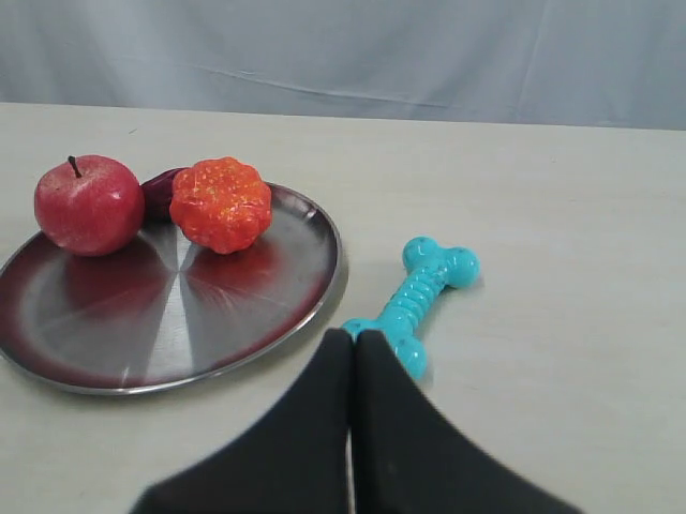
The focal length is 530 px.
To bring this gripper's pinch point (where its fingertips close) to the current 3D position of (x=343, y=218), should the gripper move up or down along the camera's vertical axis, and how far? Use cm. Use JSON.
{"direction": "up", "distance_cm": 4.9}

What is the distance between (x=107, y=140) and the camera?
0.646 meters

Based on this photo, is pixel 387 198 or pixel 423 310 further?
pixel 387 198

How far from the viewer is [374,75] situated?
1047 millimetres

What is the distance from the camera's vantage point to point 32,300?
399 mm

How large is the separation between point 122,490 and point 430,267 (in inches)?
9.38

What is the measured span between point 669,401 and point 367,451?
1.018ft

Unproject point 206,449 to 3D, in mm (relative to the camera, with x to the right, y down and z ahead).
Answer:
(-76, 121, 300)

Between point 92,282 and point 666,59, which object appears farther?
point 666,59

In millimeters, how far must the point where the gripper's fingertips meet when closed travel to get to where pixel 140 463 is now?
227

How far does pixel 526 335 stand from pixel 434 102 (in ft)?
2.560

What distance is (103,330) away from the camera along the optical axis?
1.224 feet

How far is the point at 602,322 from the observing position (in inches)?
14.61

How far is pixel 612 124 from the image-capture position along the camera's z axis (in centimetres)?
101.9

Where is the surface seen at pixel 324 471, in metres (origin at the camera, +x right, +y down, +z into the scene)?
(-0.002, 0.028, 0.062)

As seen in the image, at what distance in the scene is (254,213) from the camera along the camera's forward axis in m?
0.414

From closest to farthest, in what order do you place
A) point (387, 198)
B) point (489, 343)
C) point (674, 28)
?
point (489, 343), point (387, 198), point (674, 28)

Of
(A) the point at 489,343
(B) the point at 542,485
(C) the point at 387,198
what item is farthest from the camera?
(C) the point at 387,198

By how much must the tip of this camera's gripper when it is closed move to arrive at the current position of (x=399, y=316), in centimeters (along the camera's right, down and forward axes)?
(3.7, 2.0, 23.1)

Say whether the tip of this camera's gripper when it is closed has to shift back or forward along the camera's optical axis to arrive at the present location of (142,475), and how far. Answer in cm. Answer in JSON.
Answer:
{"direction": "forward", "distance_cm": 16.7}

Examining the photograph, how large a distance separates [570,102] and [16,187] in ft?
3.019

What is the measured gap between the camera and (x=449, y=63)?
101.2 centimetres

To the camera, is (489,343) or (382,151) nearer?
(489,343)

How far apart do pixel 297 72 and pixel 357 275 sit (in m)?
0.740

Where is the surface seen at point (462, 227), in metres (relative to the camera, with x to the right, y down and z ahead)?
(0.108, -0.007, 0.472)

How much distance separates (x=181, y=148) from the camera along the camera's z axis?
24.52 inches
